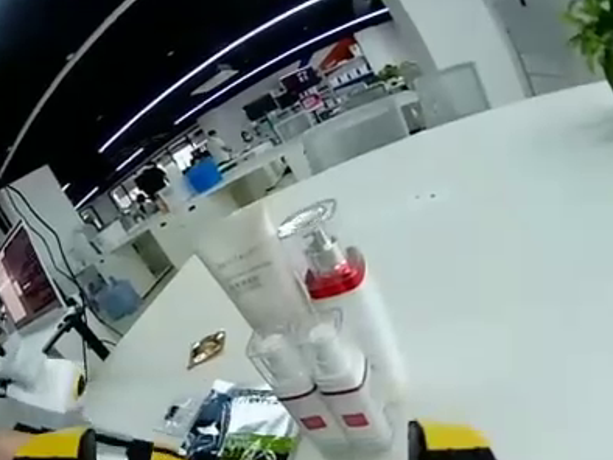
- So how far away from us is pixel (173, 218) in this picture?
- 110.8 in
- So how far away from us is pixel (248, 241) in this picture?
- 8.0 in
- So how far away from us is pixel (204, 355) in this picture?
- 16.8 in
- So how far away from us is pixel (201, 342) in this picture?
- 18.2 in
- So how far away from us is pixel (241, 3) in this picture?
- 126.0 in
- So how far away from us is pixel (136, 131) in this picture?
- 189.4 in
